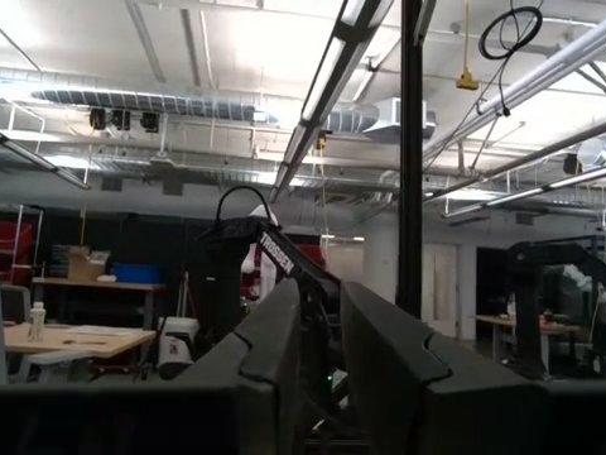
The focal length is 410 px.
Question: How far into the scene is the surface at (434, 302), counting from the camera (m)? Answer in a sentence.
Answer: Seen from the camera, the surface at (434, 302) lies at a depth of 4.92 metres.

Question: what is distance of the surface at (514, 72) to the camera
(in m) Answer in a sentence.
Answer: The surface at (514, 72) lies at roughly 3.04 metres from the camera.

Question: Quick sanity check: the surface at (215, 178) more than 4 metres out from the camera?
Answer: Yes

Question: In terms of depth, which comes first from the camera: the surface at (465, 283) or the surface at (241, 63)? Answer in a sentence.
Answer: The nearer to the camera, of the surface at (465, 283) and the surface at (241, 63), is the surface at (241, 63).

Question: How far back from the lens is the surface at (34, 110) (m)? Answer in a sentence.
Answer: Along the camera's viewing axis, the surface at (34, 110) is 3.87 metres out.

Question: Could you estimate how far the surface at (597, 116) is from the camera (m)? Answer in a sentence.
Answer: The surface at (597, 116) lies at roughly 3.70 metres from the camera.

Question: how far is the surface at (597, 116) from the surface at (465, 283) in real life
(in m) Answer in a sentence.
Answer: The segment joining the surface at (465, 283) and the surface at (597, 116) has a length of 2.20 metres.

